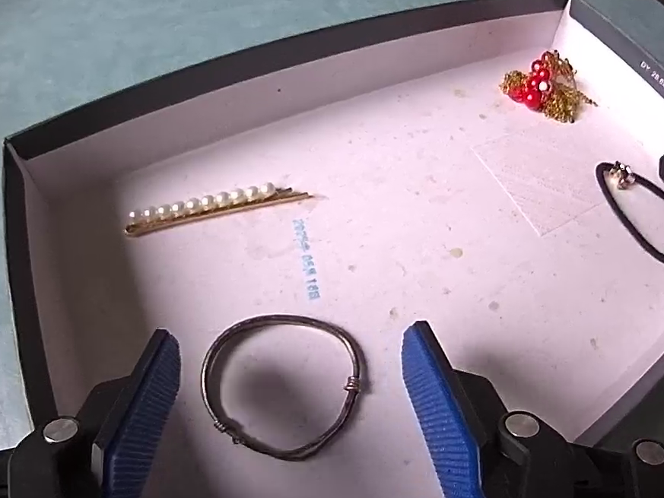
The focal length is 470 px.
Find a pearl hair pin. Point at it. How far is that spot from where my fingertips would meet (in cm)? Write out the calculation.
Where the fingertips would meet: at (291, 343), depth: about 13.1 cm
Pearl hair pin: at (147, 220), depth: about 16.7 cm
Ahead = object depth - fingertip depth = 16.7 - 13.1 = 3.6 cm
Right of the fingertips: about -5.3 cm
Down from the fingertips: about -3.5 cm
Distance = sqrt(ahead^2 + right^2 + down^2) = sqrt(3.6^2 + (-5.3)^2 + (-3.5)^2) = 7.3 cm
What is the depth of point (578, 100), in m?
0.21
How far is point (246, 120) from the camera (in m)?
0.19
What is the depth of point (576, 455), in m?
0.07
